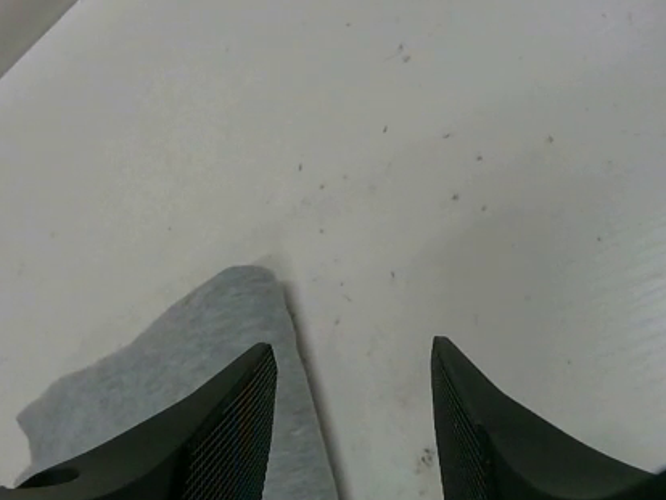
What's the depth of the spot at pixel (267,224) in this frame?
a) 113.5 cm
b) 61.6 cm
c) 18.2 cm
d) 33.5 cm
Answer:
d
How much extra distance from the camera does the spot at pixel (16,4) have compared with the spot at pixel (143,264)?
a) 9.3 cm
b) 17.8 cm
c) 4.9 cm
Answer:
b
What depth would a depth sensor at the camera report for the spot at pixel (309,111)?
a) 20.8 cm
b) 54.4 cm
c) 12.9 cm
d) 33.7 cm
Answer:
d
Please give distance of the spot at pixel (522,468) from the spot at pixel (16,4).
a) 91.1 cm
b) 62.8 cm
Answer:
b
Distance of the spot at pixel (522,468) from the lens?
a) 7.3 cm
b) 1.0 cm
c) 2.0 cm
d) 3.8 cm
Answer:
a
